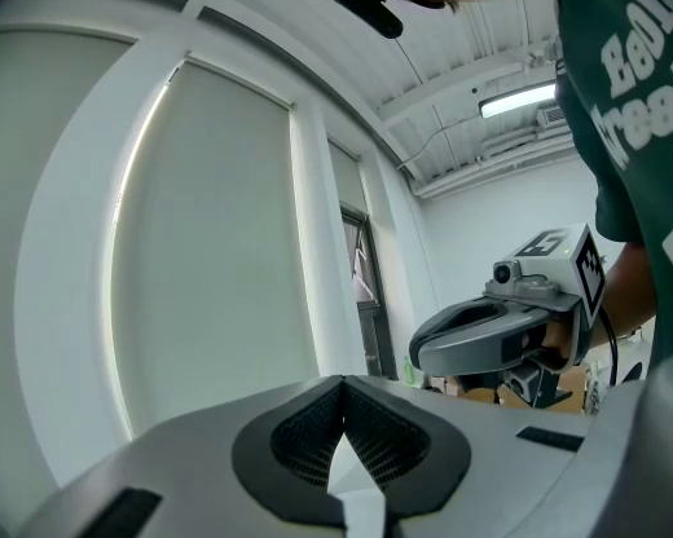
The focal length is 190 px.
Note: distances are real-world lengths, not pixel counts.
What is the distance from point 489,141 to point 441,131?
69.3 centimetres

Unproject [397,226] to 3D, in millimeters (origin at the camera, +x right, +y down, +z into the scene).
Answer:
(500, -348, 1546)

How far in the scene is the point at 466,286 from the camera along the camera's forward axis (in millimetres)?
2223

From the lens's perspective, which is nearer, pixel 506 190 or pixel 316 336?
pixel 316 336

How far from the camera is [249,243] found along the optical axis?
0.743 m

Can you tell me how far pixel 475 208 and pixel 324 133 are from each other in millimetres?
2255

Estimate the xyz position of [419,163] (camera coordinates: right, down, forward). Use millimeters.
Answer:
(1086, -1404, 2308)

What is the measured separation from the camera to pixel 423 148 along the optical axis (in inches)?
74.70

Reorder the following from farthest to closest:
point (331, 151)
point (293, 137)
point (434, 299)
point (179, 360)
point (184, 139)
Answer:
point (434, 299), point (331, 151), point (293, 137), point (184, 139), point (179, 360)

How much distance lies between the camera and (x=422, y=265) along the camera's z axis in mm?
1843

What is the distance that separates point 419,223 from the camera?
7.302ft

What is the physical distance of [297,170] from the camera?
101.0cm

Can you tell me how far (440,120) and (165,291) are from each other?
253.2 centimetres

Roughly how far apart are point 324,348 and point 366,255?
37.26 inches

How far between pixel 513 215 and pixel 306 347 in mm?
2809

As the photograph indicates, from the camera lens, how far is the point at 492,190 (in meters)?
2.095

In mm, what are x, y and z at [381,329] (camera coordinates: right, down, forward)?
(359, 483, 1500)

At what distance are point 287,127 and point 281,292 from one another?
3.386ft

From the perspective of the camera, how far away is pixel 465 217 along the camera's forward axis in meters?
2.299

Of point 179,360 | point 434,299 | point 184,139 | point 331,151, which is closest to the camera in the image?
point 179,360

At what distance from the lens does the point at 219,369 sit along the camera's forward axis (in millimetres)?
541
